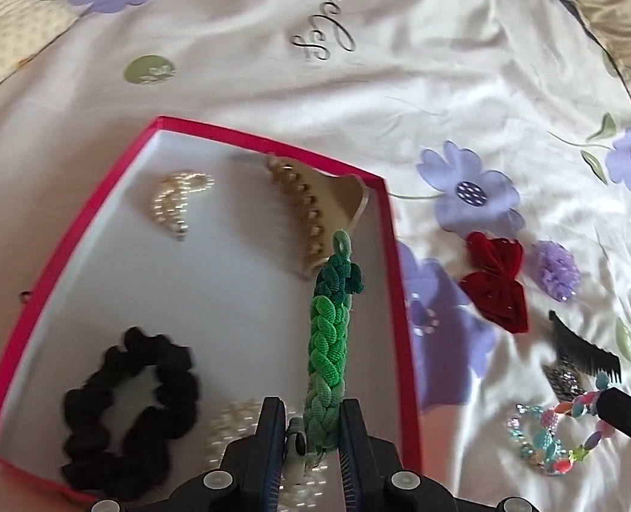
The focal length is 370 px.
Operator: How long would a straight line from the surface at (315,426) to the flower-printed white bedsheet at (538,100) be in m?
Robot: approx. 0.615 metres
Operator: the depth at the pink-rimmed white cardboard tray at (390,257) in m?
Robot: approx. 0.274 metres
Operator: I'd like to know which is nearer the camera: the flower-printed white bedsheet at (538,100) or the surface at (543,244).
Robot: the surface at (543,244)
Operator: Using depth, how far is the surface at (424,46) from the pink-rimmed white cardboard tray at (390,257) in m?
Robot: approx. 0.346 metres
